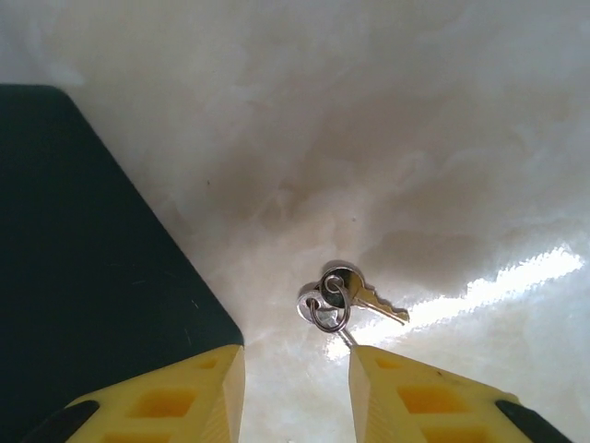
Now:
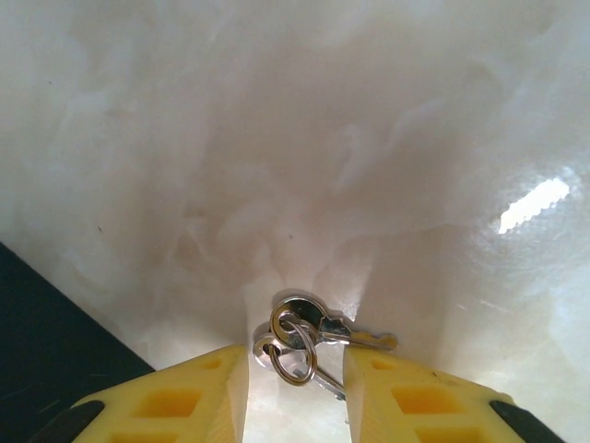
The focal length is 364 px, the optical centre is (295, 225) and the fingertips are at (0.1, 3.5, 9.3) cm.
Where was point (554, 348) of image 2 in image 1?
[524, 344]
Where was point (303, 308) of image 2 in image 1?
[348, 276]
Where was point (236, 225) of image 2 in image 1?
[315, 202]
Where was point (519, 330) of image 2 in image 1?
[501, 326]
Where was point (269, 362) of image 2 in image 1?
[308, 313]
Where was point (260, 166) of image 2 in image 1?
[347, 164]
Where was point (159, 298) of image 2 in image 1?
[235, 245]
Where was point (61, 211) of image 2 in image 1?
[183, 162]
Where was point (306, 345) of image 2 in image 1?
[345, 303]
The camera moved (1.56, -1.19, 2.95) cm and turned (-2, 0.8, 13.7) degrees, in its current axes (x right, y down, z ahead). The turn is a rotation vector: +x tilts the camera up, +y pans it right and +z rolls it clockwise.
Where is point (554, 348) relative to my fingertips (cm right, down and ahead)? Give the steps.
In image 1: (524, 344)
Lens distortion: small
Without the rotation = (524, 344) rotated by (2, -0.8, -13.7) degrees = (535, 273)
Shift in y = 273 - 348 = -75 px
Pixels from centre = 273 - 225 = 48 px
Depth = (focal length * move down - pixels from centre * move ahead) / shift = (364 * (-1.19) - 48 * 2.95) / (-75) = (-433.16 - 141.6) / (-75) = -574.76 / (-75) = 7.7 cm
Right of the camera = (x - centre x) * depth / focal length = (554 - 295) * 7.7 / 364 = 5.5 cm
Down from the camera = (y - centre y) * depth / focal length = (348 - 225) * 7.7 / 364 = 2.6 cm
From the fingertips = (right, down, depth) - fingertips = (5.5, 2.6, 7.7) - (0.1, 3.5, 9.3) = (5.4, -0.9, -1.6) cm
Would closing now pinch that exact spot? no
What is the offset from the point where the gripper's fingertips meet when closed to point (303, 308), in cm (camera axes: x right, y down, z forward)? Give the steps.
In image 1: (348, 276)
Lens distortion: small
Without the rotation = (348, 276) rotated by (2, -0.8, -13.7) degrees = (352, 250)
Shift in y = 250 - 308 = -58 px
Pixels from centre = 250 - 225 = 25 px
Depth = (focal length * move down - pixels from centre * move ahead) / shift = (364 * (-1.19) - 25 * 2.95) / (-58) = (-433.16 - 73.75) / (-58) = -506.91 / (-58) = 8.7 cm
Right of the camera = (x - centre x) * depth / focal length = (303 - 295) * 8.7 / 364 = 0.2 cm
Down from the camera = (y - centre y) * depth / focal length = (308 - 225) * 8.7 / 364 = 2.0 cm
From the fingertips = (right, down, depth) - fingertips = (0.2, 2.0, 8.7) - (0.1, 3.5, 9.3) = (0.1, -1.5, -0.6) cm
Would closing now pinch that exact spot? maybe
